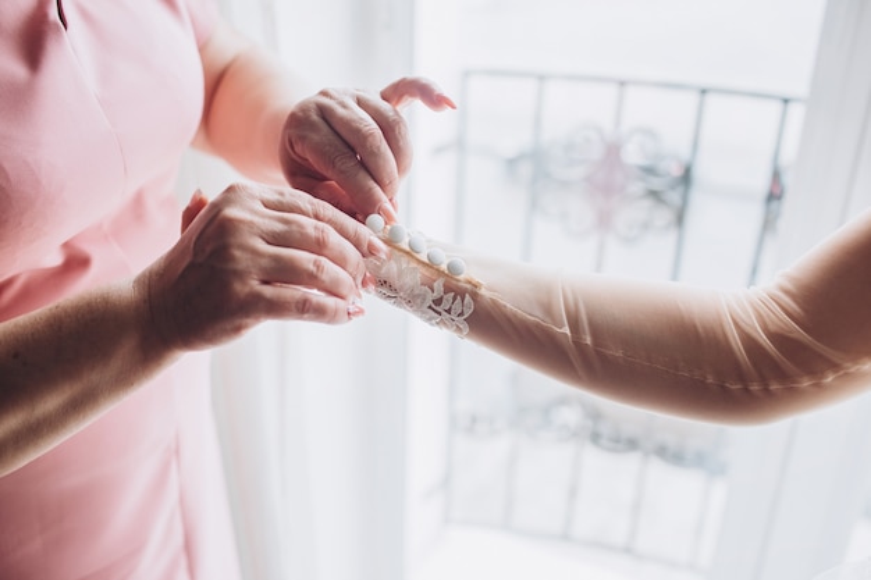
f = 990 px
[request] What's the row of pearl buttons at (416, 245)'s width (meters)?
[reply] Roughly 0.01 m.
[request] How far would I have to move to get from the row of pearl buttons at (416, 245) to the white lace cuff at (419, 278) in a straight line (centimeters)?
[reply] Looks like 2 cm.
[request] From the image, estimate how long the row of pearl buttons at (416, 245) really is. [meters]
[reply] It's about 0.07 m long.
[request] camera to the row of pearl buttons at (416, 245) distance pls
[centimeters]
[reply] The depth is 60 cm.
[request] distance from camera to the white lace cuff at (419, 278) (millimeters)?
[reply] 599 mm.
